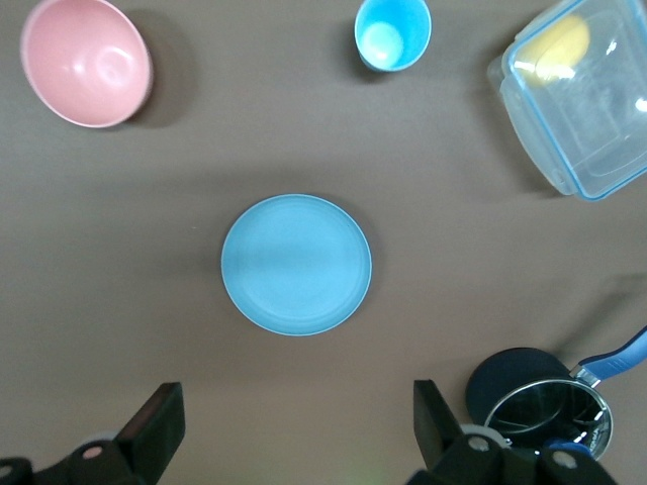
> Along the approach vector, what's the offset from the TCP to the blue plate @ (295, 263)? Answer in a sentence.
That'd be 0.377 m.
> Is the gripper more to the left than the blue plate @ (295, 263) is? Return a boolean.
False
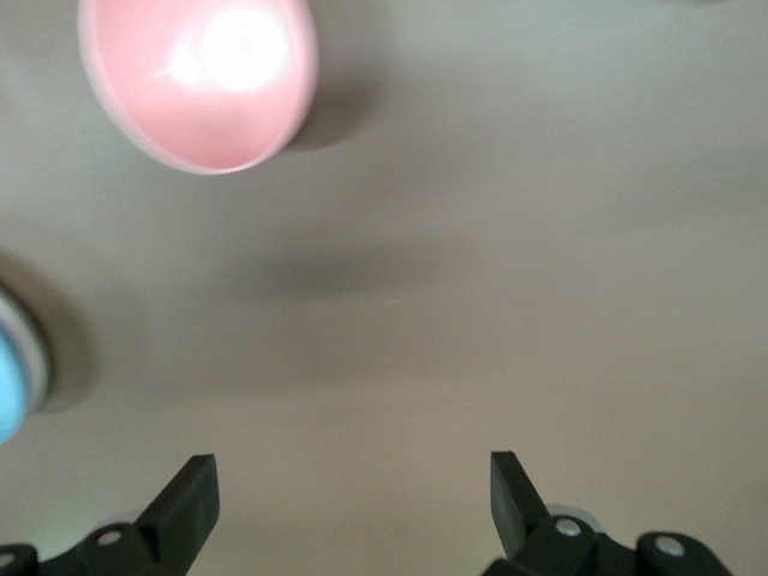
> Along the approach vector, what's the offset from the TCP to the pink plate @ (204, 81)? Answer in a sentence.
That'd be 0.180 m.
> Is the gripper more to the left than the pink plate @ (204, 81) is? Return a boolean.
False
